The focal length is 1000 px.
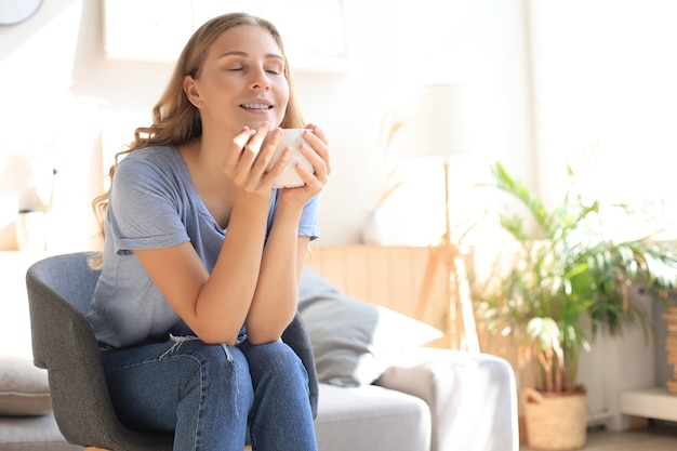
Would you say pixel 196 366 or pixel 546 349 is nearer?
pixel 196 366

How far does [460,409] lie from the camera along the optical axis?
8.94ft

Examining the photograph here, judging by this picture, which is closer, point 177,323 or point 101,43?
point 177,323

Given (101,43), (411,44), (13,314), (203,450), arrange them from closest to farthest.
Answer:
1. (203,450)
2. (13,314)
3. (101,43)
4. (411,44)

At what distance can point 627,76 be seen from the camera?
4.30 metres

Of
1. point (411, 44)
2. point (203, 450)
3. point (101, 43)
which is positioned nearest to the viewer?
point (203, 450)

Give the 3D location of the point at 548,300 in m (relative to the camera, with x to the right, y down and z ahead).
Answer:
(0.84, 0.30, 3.98)

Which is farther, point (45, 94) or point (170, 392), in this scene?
point (45, 94)

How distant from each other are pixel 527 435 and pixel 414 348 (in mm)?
1243

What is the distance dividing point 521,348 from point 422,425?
133 centimetres

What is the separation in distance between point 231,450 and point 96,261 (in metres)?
0.60

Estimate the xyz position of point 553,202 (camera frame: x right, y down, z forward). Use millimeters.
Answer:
(990, -105, 4605)

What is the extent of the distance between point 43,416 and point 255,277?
1.06m

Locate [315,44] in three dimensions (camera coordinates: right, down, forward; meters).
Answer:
(-0.09, -0.72, 3.99)

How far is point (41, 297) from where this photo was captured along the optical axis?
182 centimetres

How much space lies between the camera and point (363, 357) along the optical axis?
2863 mm

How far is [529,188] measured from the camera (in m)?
4.68

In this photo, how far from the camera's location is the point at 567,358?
4020 millimetres

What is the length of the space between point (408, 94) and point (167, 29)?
934mm

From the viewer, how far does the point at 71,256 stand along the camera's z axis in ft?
6.93

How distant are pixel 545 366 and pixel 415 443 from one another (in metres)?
1.42

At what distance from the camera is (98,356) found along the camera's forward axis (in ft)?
5.74

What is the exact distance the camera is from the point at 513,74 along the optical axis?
15.2ft
